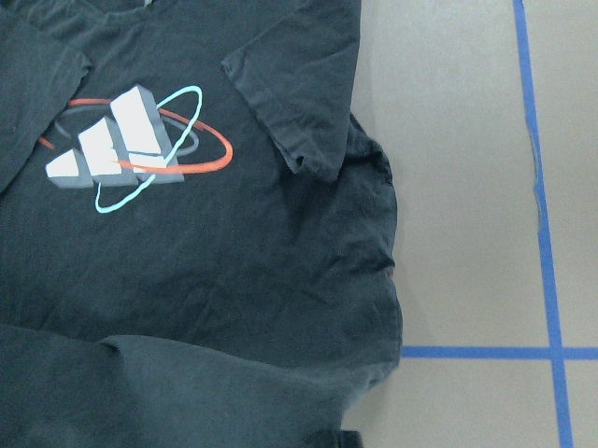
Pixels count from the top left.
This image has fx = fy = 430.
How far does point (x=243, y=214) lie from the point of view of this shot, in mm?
Estimated at 428 mm.
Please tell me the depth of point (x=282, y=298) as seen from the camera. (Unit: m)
Close to 0.404 m.
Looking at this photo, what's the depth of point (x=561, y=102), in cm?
Estimated at 39.8 cm.
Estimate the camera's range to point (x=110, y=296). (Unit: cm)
I'd say 43.4 cm.
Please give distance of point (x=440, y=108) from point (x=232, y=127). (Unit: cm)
Estimated: 20.9 cm.
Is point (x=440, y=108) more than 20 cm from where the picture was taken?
Yes.
